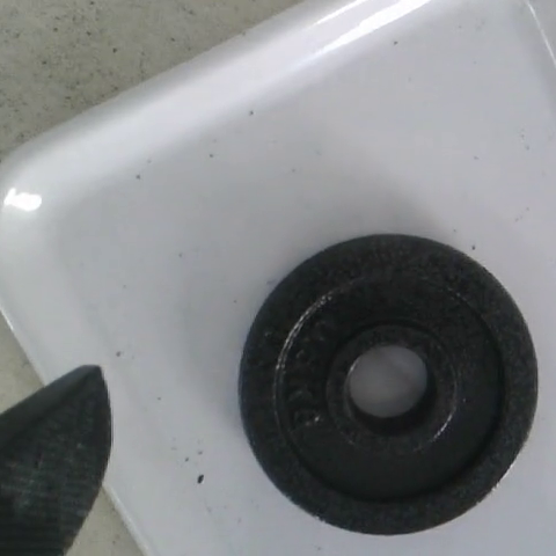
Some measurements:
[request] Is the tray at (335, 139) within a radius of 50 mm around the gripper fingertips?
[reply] No
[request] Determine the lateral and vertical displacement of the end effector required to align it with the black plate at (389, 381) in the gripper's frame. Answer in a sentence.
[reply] The in-plane displacement from the gripper axis to the black plate at (389, 381) amounts to 12 mm right and 32 mm down.
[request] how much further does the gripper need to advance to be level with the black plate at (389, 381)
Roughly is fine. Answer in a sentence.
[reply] Along the tool axis, the black plate at (389, 381) sits beyond the tool tip by 58 mm.
